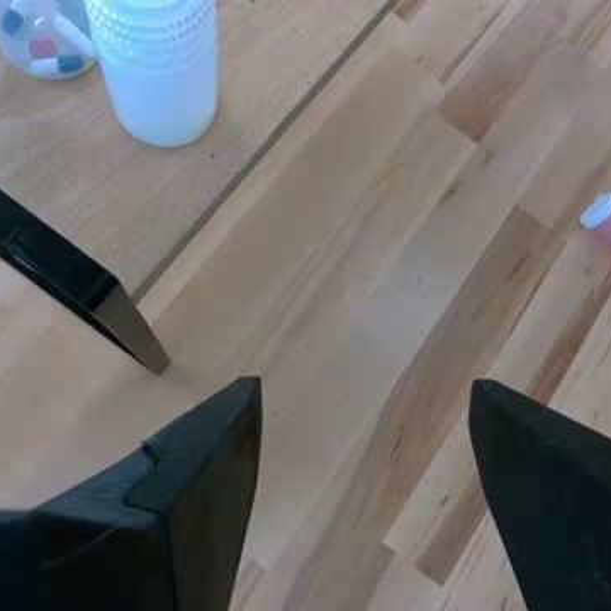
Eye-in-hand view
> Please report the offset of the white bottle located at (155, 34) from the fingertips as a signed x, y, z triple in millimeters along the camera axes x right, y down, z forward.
(-51, -86, 23)
